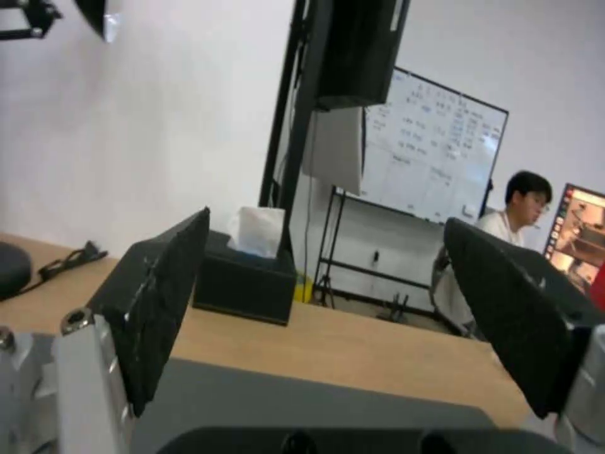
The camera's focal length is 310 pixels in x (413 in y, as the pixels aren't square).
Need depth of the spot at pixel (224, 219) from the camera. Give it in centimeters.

71.8

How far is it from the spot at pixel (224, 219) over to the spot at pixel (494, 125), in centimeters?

319.7

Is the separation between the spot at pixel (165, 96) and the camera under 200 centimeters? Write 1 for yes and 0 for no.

1

